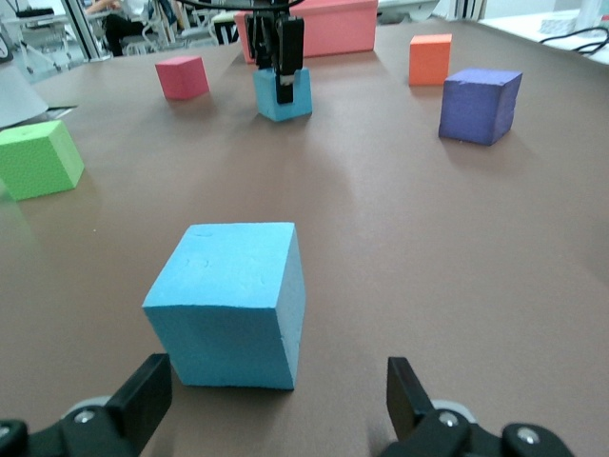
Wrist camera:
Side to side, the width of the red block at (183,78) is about 8cm.
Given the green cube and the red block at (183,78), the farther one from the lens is the red block.
